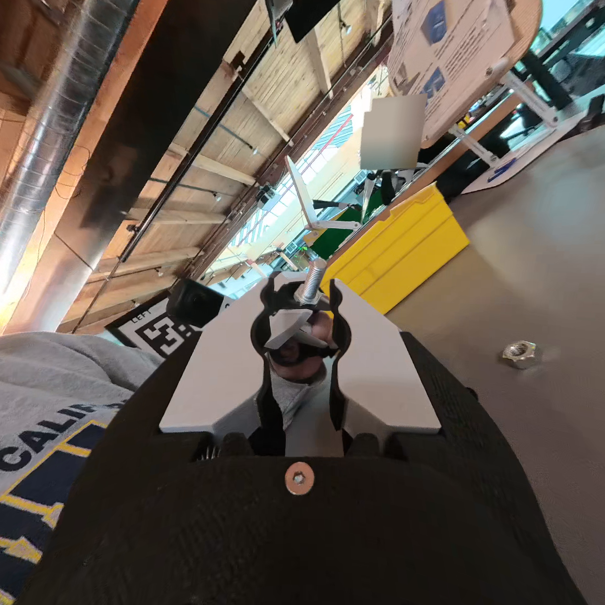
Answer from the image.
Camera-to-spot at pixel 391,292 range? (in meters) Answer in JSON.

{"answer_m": 0.38}

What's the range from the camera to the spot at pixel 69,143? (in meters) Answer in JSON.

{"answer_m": 1.90}

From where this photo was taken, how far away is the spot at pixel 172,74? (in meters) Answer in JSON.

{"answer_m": 2.09}

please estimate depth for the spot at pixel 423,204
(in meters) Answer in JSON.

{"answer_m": 0.35}

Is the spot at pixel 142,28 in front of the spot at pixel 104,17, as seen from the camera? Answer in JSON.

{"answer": false}

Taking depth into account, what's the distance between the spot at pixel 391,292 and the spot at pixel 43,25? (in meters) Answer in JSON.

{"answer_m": 3.08}

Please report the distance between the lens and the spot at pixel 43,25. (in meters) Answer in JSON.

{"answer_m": 1.78}

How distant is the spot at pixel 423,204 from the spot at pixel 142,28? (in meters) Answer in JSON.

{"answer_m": 2.72}

